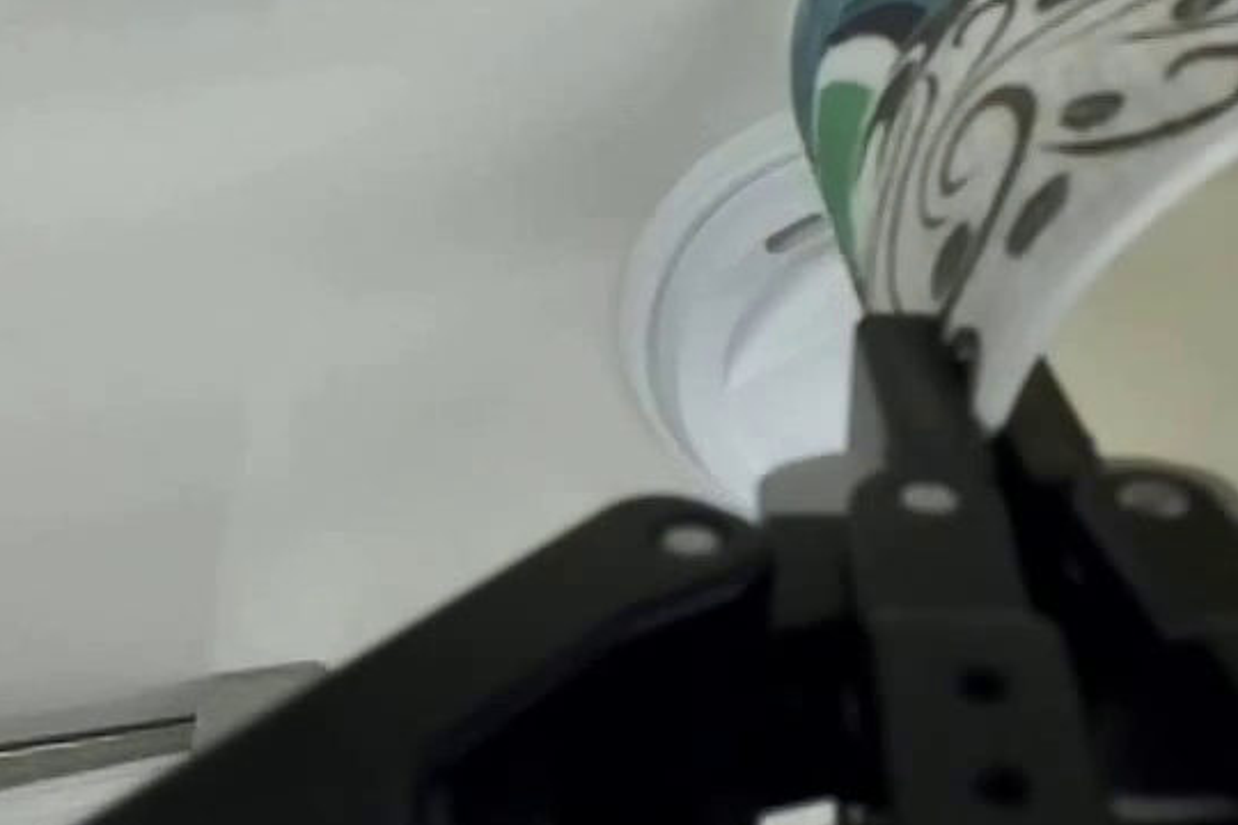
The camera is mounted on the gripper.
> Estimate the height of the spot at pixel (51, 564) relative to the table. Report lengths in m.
about 0.000 meters
